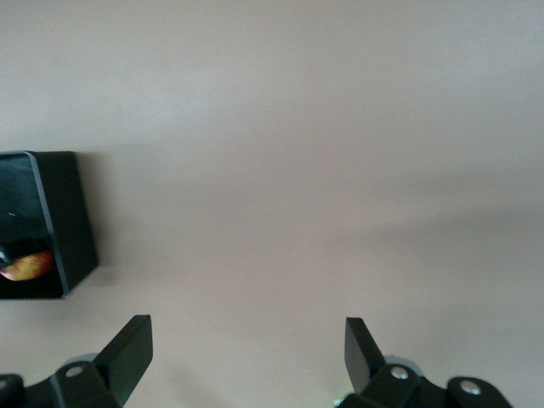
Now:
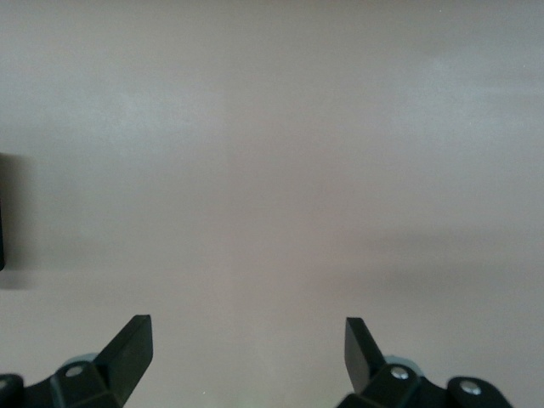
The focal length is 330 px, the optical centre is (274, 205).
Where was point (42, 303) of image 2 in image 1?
[137, 295]
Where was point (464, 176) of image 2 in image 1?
out of view
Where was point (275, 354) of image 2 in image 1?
[377, 330]
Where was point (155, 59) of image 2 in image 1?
[221, 26]
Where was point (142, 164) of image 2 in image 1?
[219, 145]
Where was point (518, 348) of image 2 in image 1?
out of view
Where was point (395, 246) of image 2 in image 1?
[509, 205]
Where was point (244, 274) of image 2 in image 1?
[338, 250]
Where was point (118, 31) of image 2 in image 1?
[178, 0]
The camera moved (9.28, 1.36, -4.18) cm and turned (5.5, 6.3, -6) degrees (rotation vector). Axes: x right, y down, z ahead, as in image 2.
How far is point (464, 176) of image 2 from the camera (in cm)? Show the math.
Match in image 1: out of view, so can't triangulate
Depth ~ 58.2 cm
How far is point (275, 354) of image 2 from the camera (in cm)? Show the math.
Match in image 1: (377, 330)
Lens distortion: small
Corrected for the turn = (377, 330) rotated by (-5.5, -6.3, 6) degrees = (327, 372)
Parallax in x = 327 - 275 = 52 px
Pixels from centre = 327 - 274 = 53 px
Depth = (focal length * move right - pixels from centre * move ahead) / parallax = (330 * 9.28 - 53 * (-4.18)) / 52 = (3062.4 - (-221.54)) / 52 = 3283.94 / 52 = 63.2 cm
